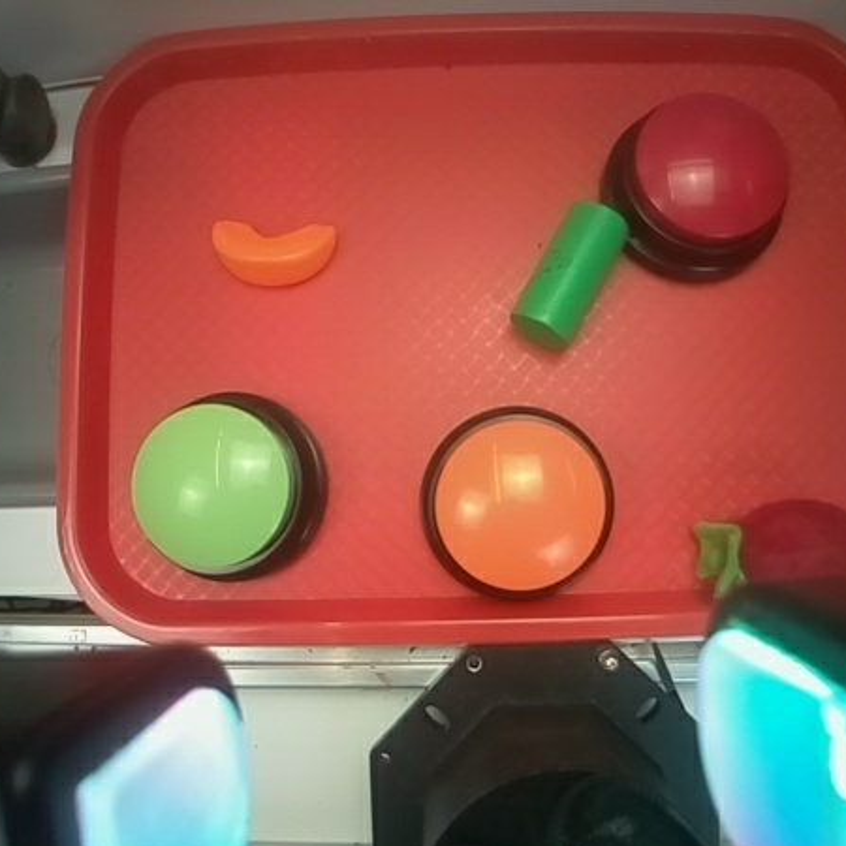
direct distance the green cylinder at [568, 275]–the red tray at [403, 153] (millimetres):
112
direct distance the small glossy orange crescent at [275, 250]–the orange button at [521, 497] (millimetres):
166
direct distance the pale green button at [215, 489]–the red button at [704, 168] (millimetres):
255
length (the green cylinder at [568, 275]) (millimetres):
69
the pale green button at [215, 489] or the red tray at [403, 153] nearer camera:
pale green button
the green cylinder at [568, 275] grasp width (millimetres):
31
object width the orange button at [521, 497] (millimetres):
82
